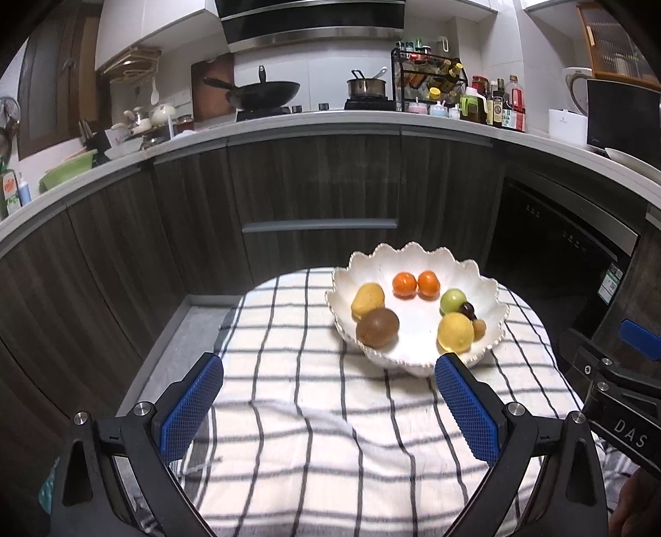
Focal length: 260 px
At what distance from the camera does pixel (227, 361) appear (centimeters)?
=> 35.4 centimeters.
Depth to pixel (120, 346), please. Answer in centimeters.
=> 67.1 centimeters.
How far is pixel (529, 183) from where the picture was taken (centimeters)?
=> 60.5 centimeters.
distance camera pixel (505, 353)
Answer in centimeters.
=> 33.0 centimeters.
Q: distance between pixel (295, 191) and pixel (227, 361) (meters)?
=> 0.676 meters.
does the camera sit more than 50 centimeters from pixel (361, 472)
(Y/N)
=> N.
